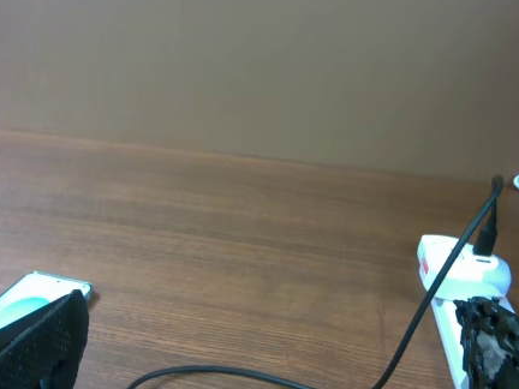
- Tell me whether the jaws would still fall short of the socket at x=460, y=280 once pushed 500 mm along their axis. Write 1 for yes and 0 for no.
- 0
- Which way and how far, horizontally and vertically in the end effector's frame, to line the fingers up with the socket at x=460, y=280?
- You'd move 0.156 m right and 0.149 m down.
